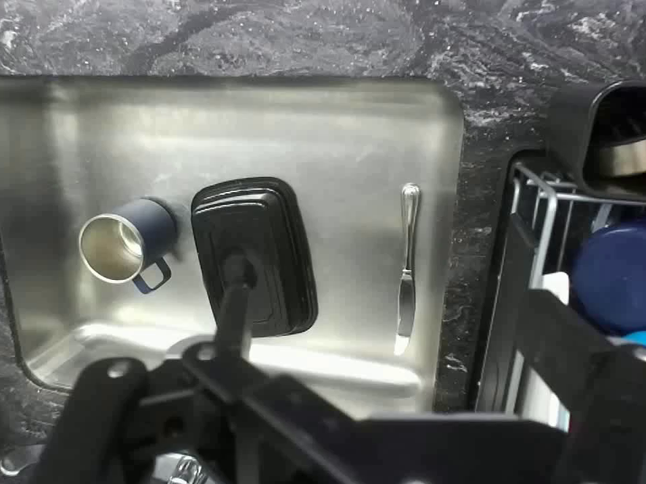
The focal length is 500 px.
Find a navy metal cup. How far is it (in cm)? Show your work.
Location: (145, 229)
Opposite edges: (113, 283), (141, 199)
Span in pixels = sqrt((141 - 113)^2 + (283 - 199)^2) = 89 px
Real span: about 11.8 cm
Depth = focal length * real span / span in pixels = 500 * 11.8 / 89 = 66.3 cm
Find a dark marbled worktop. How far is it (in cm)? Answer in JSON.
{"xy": [283, 38], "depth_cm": 43.9}
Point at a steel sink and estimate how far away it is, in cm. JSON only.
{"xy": [364, 161], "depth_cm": 60.5}
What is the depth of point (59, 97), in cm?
66.2
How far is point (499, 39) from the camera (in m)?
0.400
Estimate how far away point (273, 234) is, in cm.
61.7
